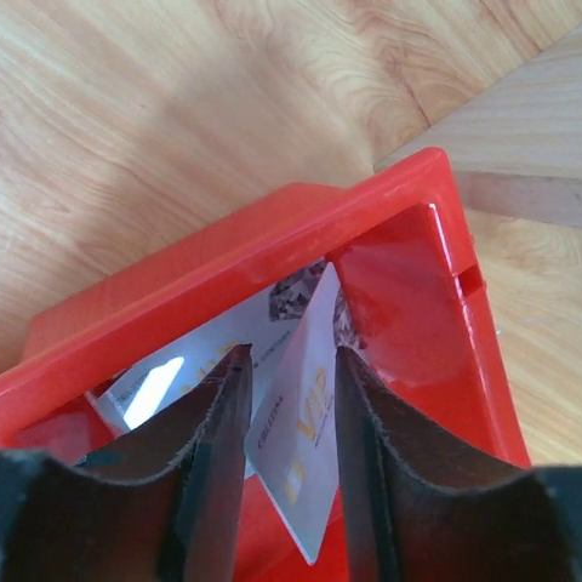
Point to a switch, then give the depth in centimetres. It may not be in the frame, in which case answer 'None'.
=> None
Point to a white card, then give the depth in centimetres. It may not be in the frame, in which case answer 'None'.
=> (308, 438), 15 centimeters
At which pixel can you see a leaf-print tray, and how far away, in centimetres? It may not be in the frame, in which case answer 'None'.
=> None
